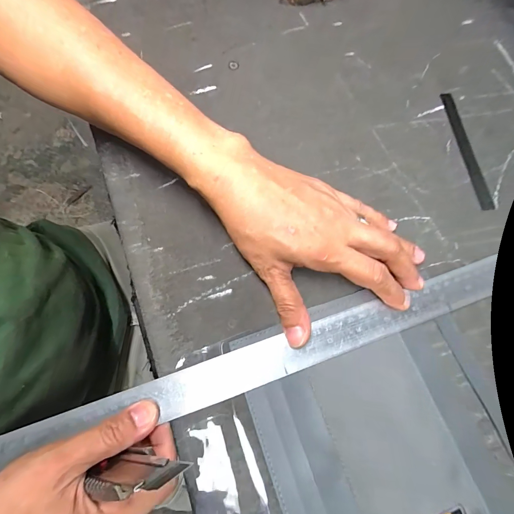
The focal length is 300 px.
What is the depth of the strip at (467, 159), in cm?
30.0
